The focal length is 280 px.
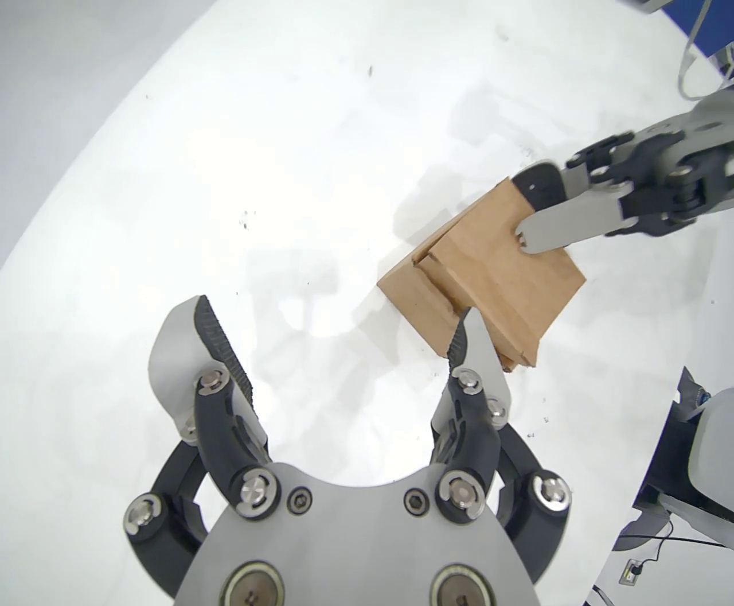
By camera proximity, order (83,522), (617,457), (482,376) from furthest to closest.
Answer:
(617,457) > (83,522) > (482,376)

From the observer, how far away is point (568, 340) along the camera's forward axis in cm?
25.0

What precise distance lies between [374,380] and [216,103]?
0.838 feet

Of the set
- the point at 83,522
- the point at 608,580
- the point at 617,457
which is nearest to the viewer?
the point at 83,522

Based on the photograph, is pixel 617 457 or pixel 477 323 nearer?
pixel 477 323

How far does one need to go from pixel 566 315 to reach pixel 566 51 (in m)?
0.30

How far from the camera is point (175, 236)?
199 millimetres

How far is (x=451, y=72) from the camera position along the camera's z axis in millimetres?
249

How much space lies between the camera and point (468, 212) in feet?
0.50

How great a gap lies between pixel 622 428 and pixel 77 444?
46.6cm

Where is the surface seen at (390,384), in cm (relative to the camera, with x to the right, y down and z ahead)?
(2.6, 5.9, 21.9)

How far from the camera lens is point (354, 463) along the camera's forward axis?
0.21 metres

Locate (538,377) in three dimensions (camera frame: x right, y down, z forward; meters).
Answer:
(0.162, 0.060, 0.241)

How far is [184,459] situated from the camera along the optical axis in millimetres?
77

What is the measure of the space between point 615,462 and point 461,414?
1.018 feet

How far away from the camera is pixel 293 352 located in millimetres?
208

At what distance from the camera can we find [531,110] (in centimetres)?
26.2

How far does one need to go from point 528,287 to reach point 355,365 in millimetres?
129

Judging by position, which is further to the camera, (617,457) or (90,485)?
(617,457)

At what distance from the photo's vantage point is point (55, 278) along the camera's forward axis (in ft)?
0.60

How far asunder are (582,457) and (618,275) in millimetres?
183

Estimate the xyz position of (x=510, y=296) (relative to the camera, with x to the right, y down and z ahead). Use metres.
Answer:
(0.086, -0.008, 0.152)

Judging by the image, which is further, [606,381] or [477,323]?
[606,381]
